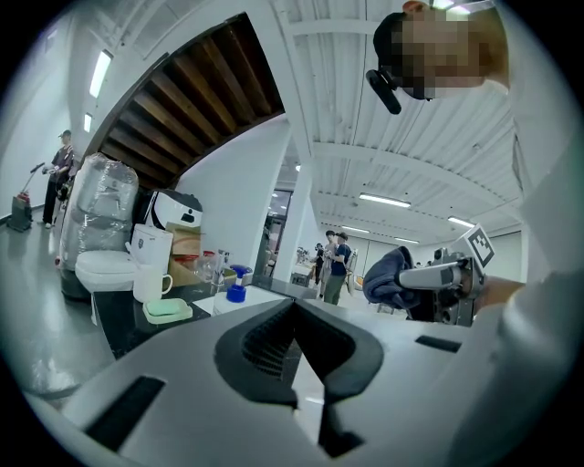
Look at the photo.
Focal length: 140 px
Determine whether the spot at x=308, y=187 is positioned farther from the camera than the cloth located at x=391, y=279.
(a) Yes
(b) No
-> a
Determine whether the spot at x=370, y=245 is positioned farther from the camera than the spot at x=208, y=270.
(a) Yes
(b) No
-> a
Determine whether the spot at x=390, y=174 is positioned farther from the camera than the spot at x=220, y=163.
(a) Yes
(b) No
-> a
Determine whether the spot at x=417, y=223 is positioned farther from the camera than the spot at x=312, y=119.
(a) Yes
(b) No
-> a
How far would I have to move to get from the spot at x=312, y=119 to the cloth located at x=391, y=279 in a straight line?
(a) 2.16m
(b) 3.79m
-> a
